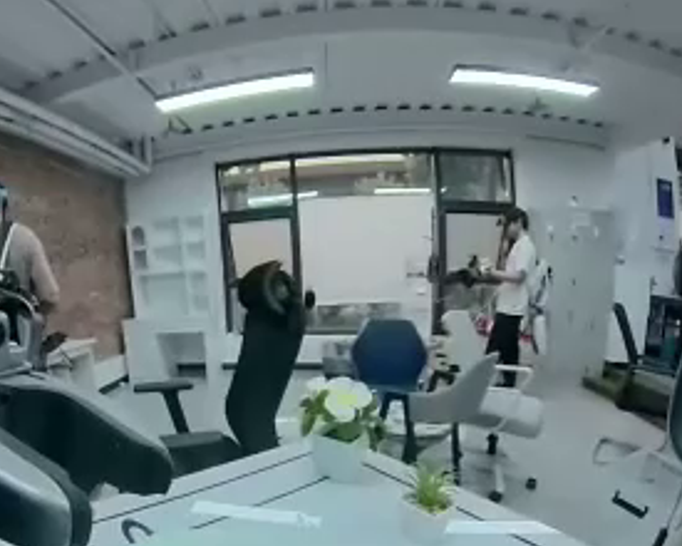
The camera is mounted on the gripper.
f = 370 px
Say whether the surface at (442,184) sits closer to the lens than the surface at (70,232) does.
nope
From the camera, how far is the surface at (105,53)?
2.28 m
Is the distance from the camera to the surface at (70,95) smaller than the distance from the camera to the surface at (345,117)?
yep
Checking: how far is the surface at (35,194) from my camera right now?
2.60 m
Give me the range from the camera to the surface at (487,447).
2.29 m
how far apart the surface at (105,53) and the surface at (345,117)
2.72 m
